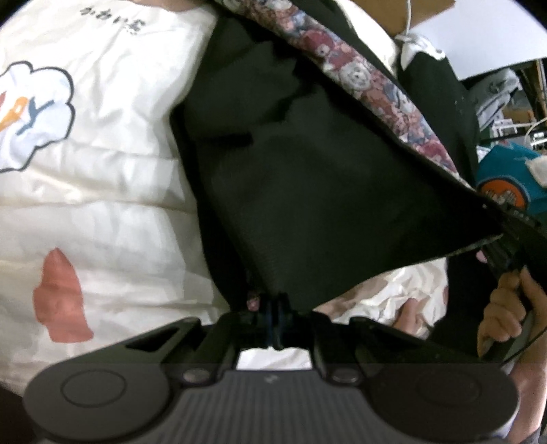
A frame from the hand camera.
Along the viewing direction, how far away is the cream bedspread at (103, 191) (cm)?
15.0 cm
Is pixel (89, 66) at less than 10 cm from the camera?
no
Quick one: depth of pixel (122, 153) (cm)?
15.8 cm
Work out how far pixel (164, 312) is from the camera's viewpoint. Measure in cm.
17.3 cm
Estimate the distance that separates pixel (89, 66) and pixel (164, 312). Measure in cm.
22.8 cm
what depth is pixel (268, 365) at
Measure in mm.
220 mm
